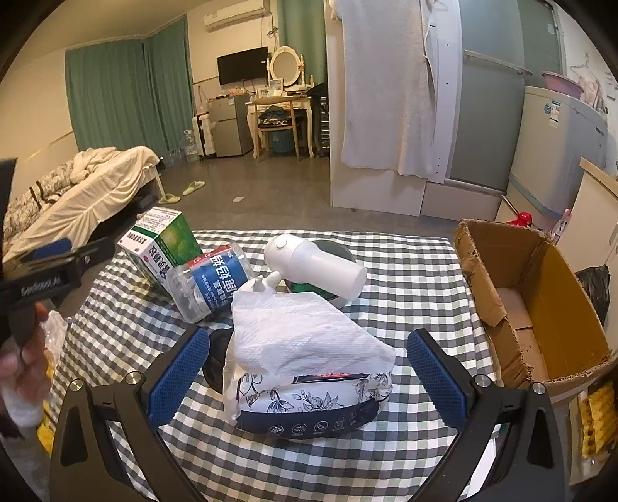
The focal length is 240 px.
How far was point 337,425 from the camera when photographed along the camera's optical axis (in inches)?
5.11

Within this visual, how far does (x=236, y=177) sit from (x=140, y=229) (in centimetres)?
210.1

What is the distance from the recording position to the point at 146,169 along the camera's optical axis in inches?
64.24

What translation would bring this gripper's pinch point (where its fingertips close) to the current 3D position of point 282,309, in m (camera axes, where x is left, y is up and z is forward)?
(0.017, 0.006, 0.015)

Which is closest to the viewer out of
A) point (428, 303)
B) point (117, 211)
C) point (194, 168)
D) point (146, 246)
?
point (146, 246)

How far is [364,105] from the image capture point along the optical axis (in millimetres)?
1040

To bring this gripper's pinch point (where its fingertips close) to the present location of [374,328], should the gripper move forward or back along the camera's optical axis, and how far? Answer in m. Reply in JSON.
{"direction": "forward", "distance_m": 0.097}

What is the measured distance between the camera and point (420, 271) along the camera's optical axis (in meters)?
0.273

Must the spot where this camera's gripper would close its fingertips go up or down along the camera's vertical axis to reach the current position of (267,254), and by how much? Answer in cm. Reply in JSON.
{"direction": "up", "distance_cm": 4.1}

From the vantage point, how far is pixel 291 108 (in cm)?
202.5

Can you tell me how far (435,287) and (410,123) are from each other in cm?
115.5

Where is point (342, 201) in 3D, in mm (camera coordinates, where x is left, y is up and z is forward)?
(-219, 373, 1513)

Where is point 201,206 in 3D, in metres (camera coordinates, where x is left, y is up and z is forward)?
(0.851, 0.414, 1.720)

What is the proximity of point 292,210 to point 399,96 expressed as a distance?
97.9 cm

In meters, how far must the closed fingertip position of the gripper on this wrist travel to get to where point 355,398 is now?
0.058

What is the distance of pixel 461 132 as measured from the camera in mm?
1047

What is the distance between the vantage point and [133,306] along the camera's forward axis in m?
0.261

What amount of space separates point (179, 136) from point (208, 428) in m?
4.136

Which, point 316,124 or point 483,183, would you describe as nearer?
point 483,183

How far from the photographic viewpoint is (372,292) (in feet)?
0.851

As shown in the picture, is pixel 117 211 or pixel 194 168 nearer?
pixel 117 211

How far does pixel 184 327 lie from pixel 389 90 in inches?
51.97

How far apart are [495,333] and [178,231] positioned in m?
0.376

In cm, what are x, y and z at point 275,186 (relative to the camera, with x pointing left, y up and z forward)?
(26.9, 59.8, 188.7)

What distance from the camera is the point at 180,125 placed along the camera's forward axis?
294.6 centimetres

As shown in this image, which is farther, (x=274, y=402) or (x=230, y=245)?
(x=230, y=245)

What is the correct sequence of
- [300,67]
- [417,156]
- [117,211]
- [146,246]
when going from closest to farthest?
[146,246]
[417,156]
[117,211]
[300,67]
